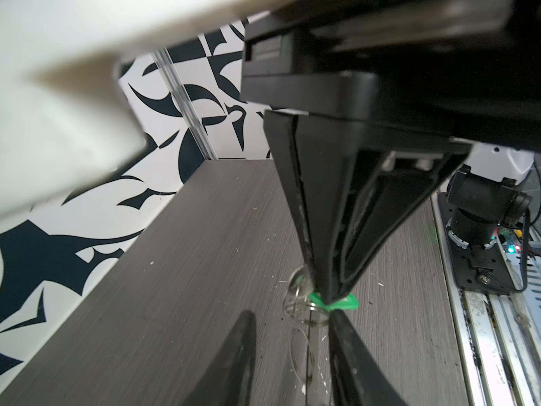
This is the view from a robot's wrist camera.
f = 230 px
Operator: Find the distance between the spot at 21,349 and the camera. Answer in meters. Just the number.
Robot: 0.499
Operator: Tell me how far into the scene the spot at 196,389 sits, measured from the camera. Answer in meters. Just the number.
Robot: 0.062
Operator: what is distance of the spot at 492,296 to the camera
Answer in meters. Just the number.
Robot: 0.313
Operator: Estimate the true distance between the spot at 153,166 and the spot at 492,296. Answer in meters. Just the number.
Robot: 0.834
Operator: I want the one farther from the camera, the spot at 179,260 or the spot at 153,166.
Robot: spot at 153,166
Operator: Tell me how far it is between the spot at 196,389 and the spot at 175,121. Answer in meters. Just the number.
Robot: 0.848
